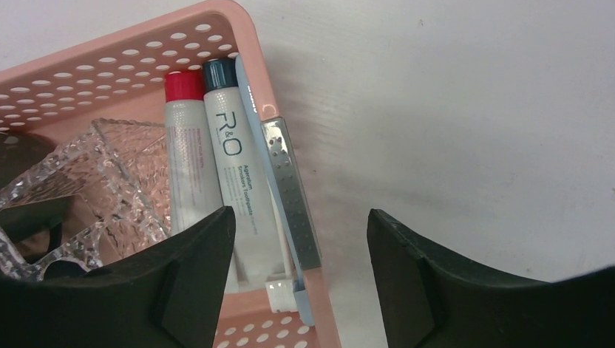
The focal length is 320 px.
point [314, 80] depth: 237 millimetres
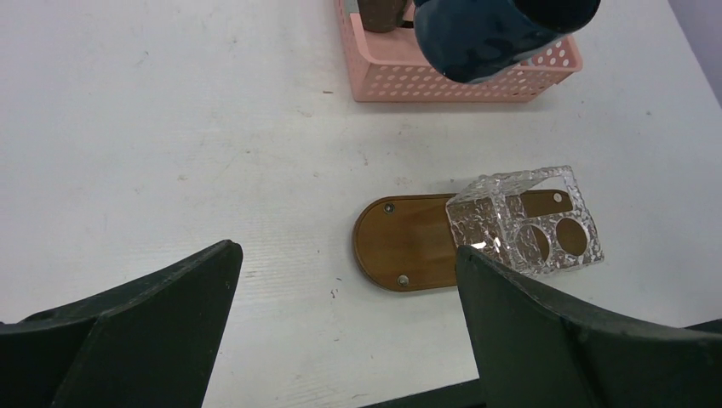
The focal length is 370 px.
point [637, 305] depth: 465 millimetres
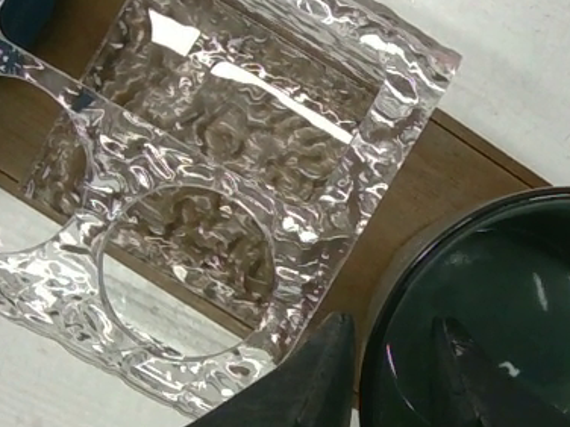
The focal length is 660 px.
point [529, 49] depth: 239 millimetres
